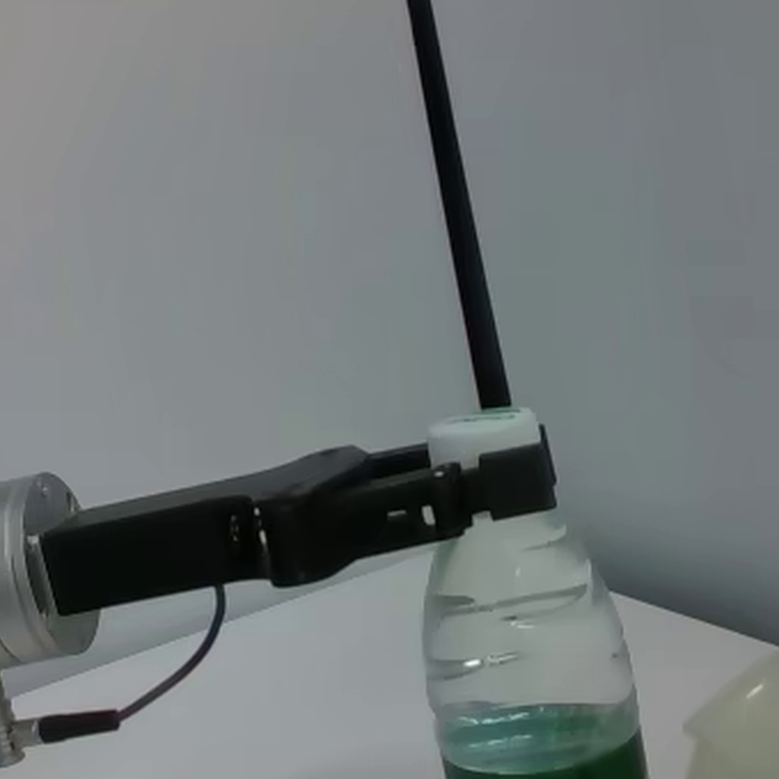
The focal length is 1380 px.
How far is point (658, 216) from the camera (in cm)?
69.1
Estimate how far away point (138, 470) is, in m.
0.821
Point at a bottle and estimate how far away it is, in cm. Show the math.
Location: (532, 695)
Endpoints: (447, 777), (643, 745)
Size in pixels = √((643 - 447)² + (777 - 745)²) = 199 px
Physical size ≈ 5.7 cm
Distance from the camera = focal length · physical size / size in pixels = 1380 · 5.7 / 199 = 39.5 cm
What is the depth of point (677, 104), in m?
0.654
